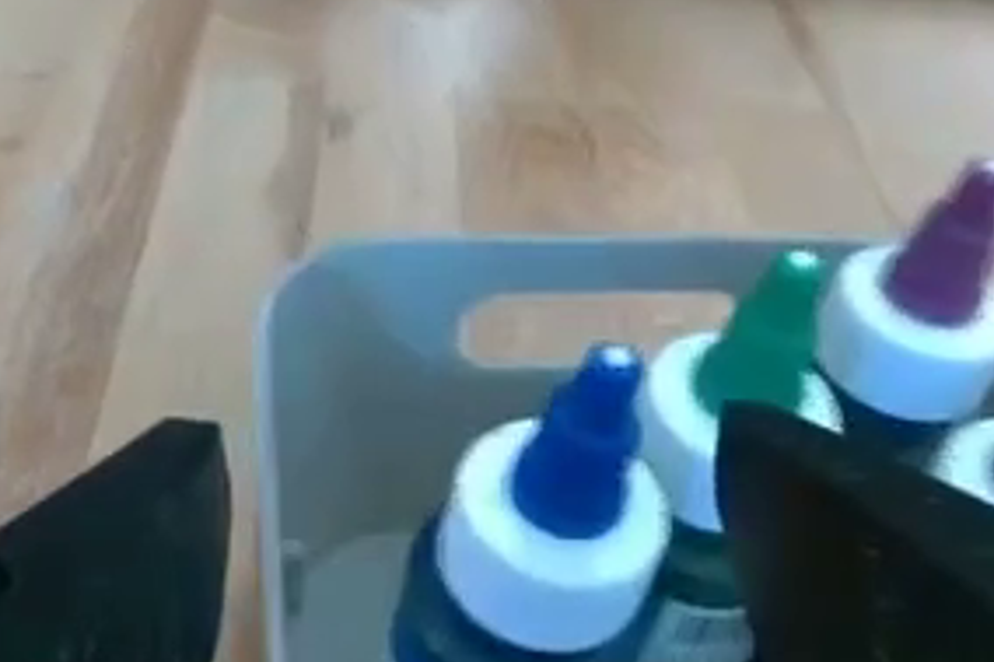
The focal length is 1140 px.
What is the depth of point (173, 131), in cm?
37.6
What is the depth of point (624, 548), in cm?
14.0
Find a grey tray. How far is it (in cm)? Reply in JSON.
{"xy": [376, 401], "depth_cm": 22.2}
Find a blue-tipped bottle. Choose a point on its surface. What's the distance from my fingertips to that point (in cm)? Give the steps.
Where the fingertips would meet: pixel (480, 442), depth: about 10.9 cm
Blue-tipped bottle: pixel (540, 548), depth: about 13.8 cm
Ahead = object depth - fingertip depth = 13.8 - 10.9 = 2.9 cm
Right of the fingertips: about 1.0 cm
Down from the fingertips: about 1.8 cm
Straight-line distance = sqrt(ahead^2 + right^2 + down^2) = sqrt(2.9^2 + 1.0^2 + 1.8^2) = 3.6 cm
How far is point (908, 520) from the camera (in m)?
0.08
